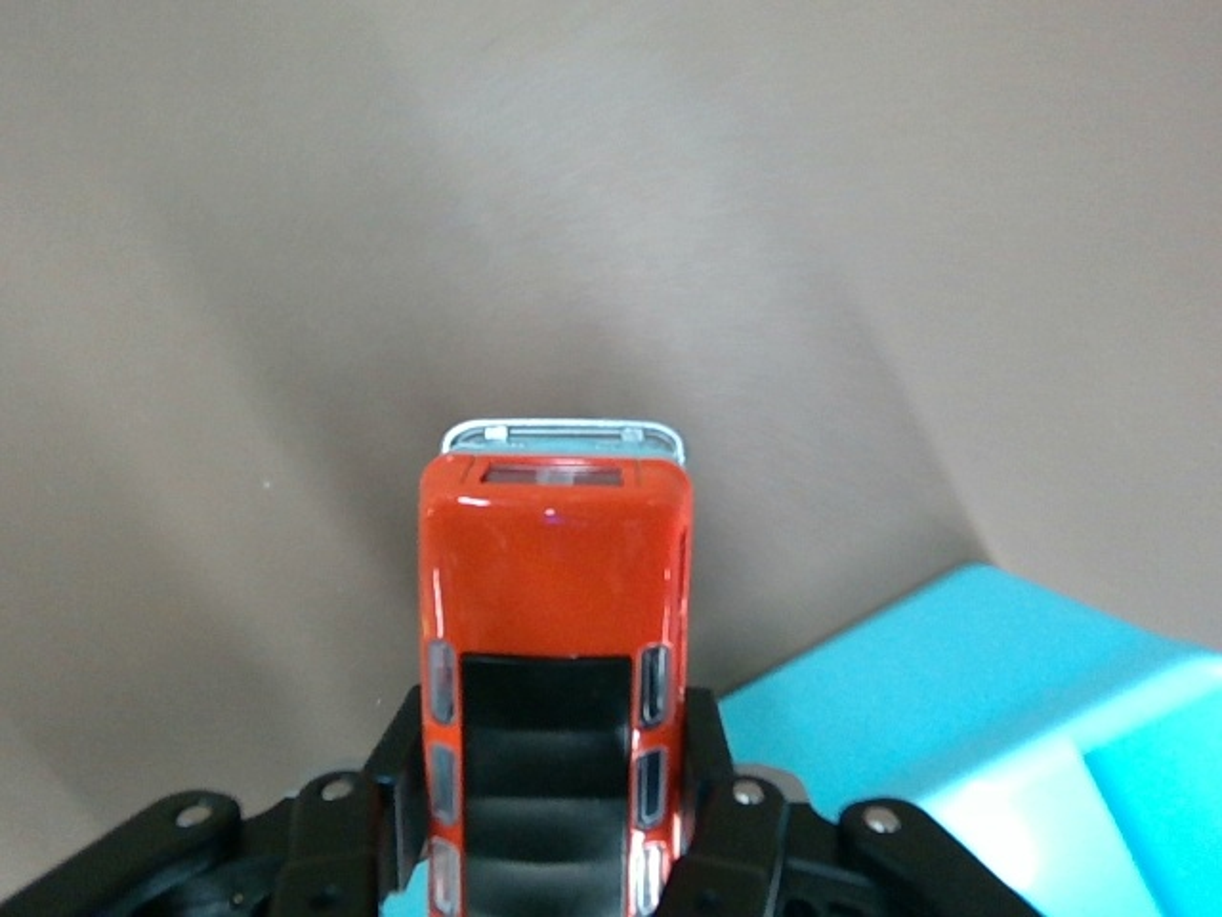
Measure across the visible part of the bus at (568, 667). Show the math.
True size ~ 4.6 cm
Edges: (422, 667), (686, 667)
Size in pixels = 686 - 422 = 264 px
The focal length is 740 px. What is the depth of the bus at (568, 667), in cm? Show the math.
Distance from the camera = focal length * true size / size in pixels = 740 * 4.6 / 264 = 12.9 cm
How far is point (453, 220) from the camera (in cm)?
23.0
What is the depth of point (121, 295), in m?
0.229
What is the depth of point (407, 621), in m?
0.253
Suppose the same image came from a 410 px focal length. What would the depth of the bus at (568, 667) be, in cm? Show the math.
Distance from the camera = focal length * true size / size in pixels = 410 * 4.6 / 264 = 7.1 cm
